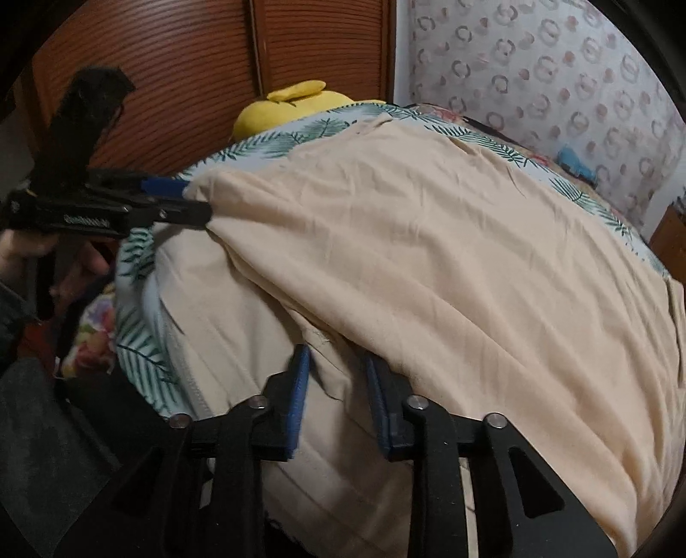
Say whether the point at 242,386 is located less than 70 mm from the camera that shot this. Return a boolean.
false
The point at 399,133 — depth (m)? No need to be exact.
0.27 m
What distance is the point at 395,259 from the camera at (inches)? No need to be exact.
6 in
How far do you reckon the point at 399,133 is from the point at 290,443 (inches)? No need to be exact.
13 in
